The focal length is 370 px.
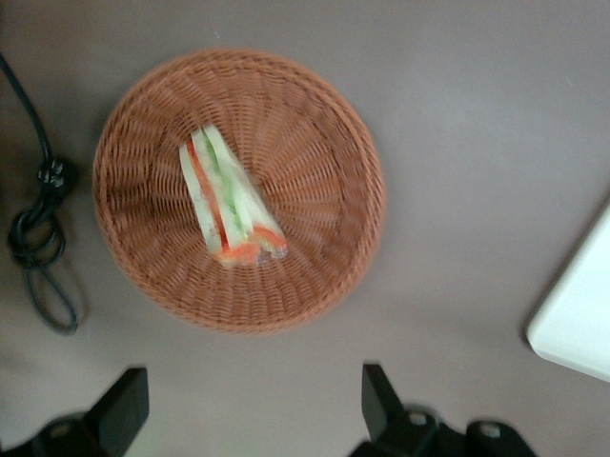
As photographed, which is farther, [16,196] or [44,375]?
[44,375]

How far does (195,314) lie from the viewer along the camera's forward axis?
0.404m

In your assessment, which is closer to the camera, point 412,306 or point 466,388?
point 412,306

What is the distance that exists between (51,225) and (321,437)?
0.450m

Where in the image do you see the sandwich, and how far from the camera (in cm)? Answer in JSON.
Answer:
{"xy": [228, 208], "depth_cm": 31.5}

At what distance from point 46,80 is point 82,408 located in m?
0.430

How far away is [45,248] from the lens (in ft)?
1.416

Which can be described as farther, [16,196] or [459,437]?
[16,196]

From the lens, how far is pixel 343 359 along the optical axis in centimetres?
48.9

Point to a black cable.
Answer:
(38, 238)

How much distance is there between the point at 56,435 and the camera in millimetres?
99

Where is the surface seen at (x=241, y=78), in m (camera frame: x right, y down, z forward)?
(-0.064, -0.149, 0.355)

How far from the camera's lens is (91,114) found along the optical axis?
0.393m

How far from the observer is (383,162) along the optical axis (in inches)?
16.09

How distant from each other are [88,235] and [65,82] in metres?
0.169

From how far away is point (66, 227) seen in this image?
1.414ft

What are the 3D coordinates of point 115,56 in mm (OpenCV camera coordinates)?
(-196, -181, 376)

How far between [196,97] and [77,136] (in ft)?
0.476

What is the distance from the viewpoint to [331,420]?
520 mm
